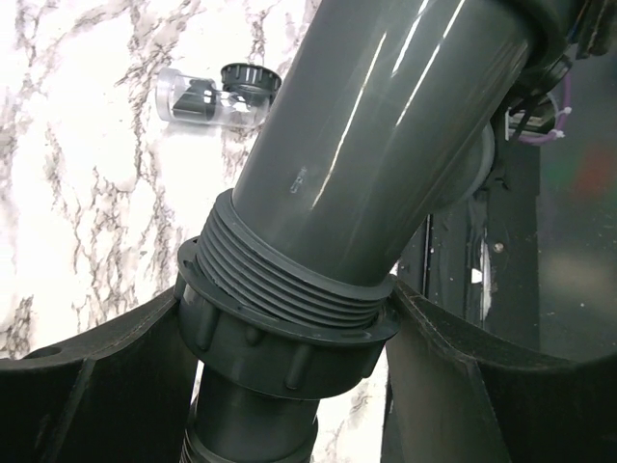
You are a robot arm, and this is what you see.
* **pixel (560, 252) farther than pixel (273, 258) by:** 0.340 m.
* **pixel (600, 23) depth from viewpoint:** 0.073 m.
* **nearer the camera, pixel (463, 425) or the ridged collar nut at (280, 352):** Pixel (463, 425).
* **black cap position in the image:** (251, 77)
